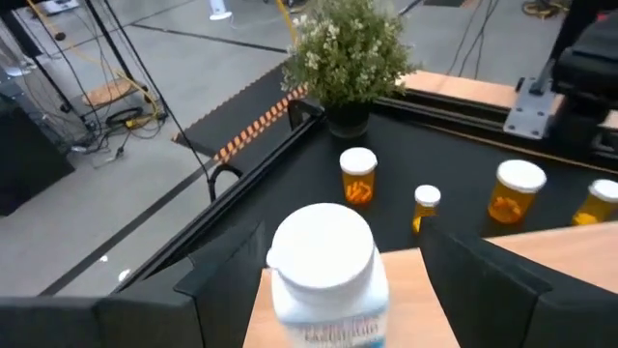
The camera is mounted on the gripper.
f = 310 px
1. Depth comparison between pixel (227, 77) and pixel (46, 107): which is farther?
As for pixel (227, 77) and pixel (46, 107), the farther away is pixel (227, 77).
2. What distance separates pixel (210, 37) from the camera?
Pixel (210, 37) lies at roughly 3.5 m from the camera.
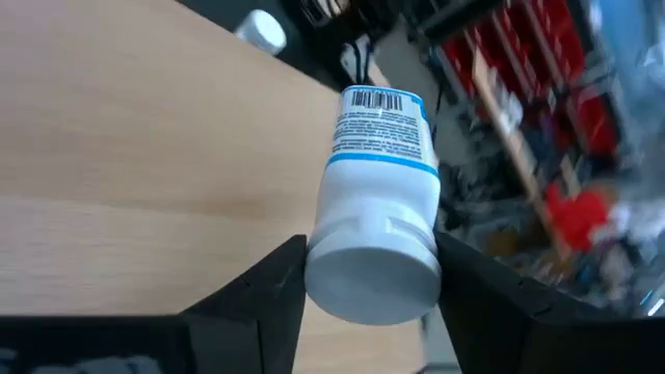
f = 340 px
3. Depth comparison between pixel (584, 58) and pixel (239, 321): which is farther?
As for pixel (584, 58) and pixel (239, 321), the farther away is pixel (584, 58).
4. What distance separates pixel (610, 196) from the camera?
Pixel (610, 196) lies at roughly 2.8 m from the camera.
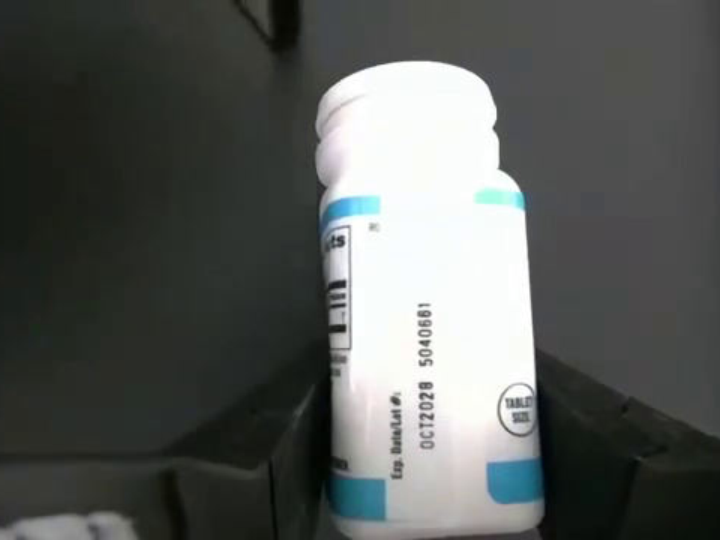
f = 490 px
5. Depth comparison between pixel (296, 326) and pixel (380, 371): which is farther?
As for pixel (296, 326) and pixel (380, 371), the farther away is pixel (296, 326).
